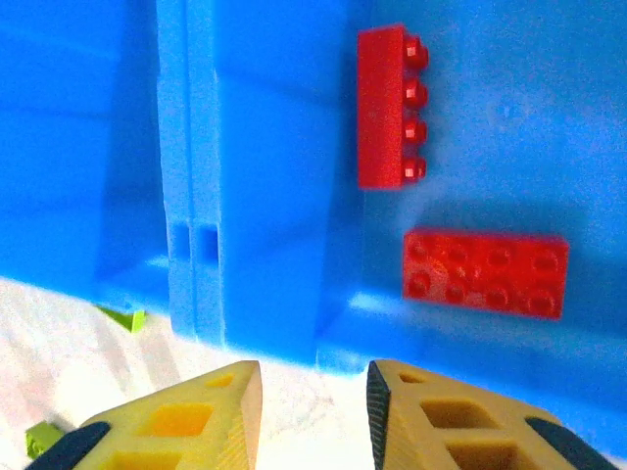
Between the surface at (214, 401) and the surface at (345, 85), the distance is 5 inches.
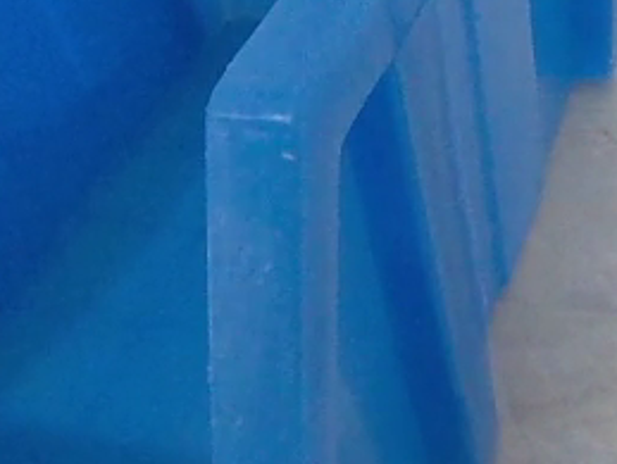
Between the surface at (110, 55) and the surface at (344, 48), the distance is 8 inches.
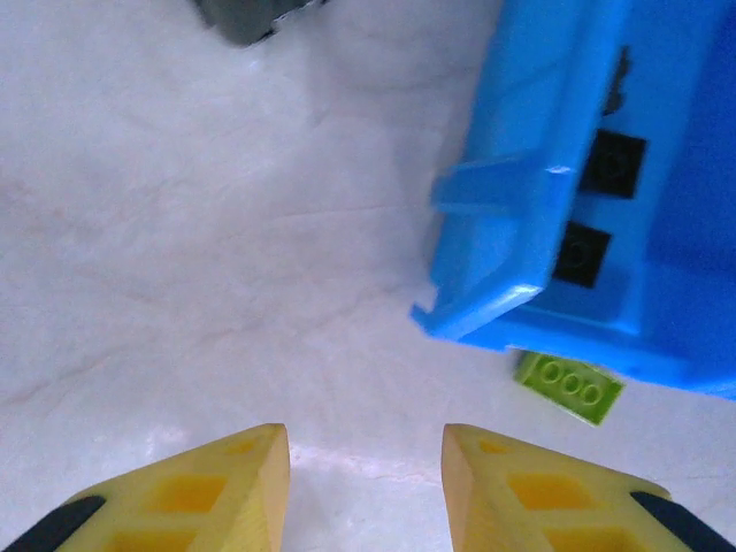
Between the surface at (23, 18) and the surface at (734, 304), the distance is 14 inches.
